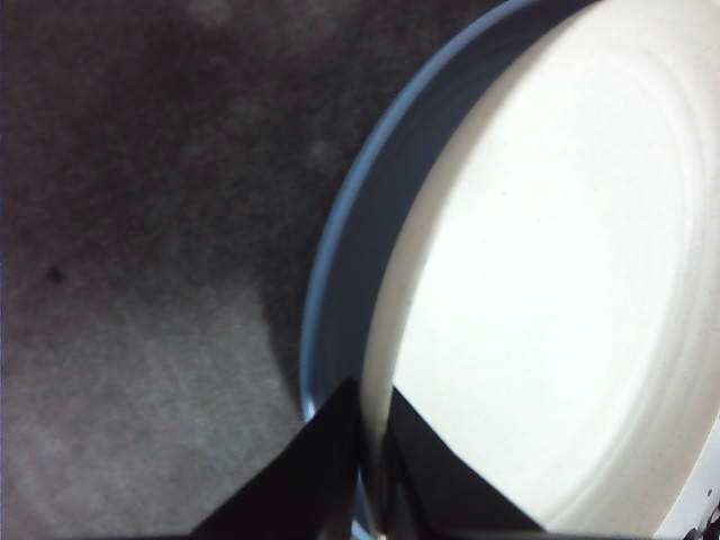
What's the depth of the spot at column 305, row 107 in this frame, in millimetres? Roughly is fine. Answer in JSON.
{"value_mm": 134}
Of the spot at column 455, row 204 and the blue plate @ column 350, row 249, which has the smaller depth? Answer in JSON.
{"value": "spot at column 455, row 204"}
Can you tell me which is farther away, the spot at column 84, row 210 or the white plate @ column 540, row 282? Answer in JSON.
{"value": "white plate @ column 540, row 282"}
